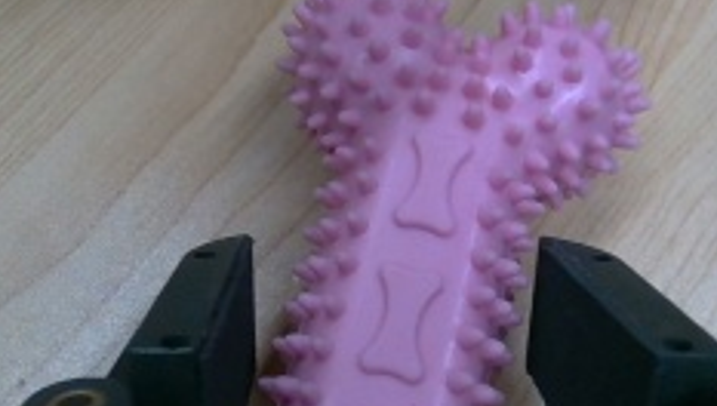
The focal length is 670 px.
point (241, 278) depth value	8.6 cm.
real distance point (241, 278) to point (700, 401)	5.4 cm.
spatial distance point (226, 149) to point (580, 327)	7.4 cm.
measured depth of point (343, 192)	8.9 cm.
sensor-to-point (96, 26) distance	13.7 cm.
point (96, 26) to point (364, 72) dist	7.2 cm.
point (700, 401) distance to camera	6.7 cm.
